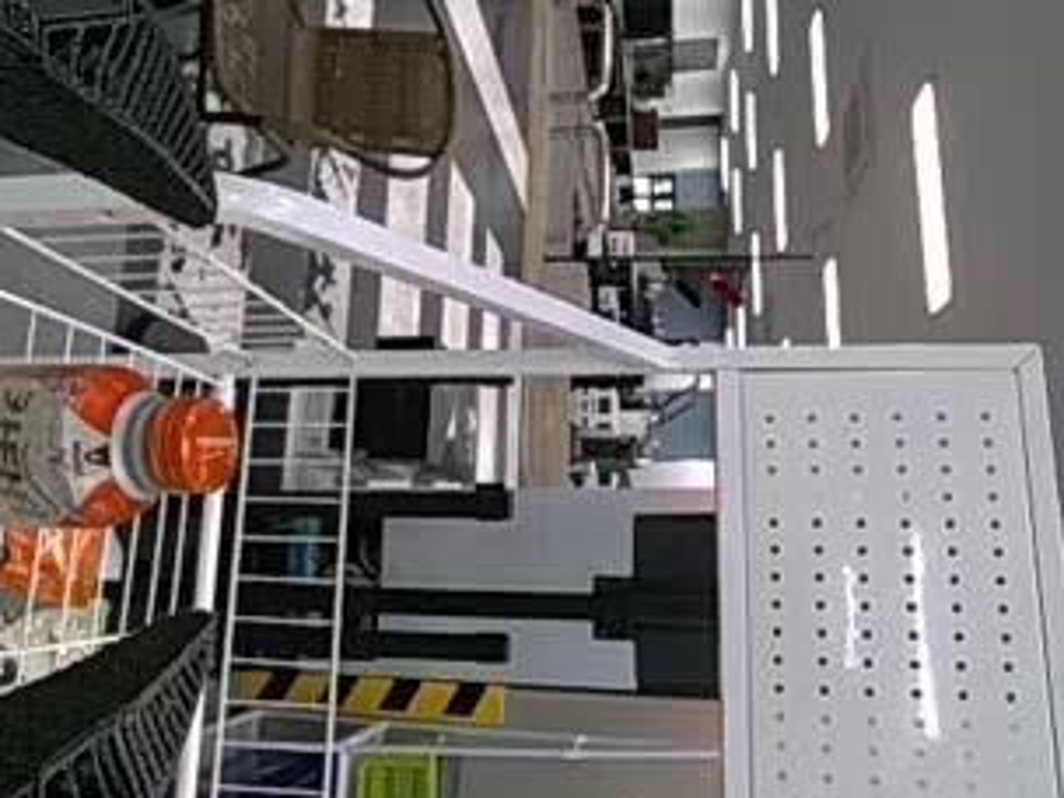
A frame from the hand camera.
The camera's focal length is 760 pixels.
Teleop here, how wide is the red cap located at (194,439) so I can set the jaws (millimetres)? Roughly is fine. 30mm
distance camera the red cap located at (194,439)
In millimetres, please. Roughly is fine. 287mm
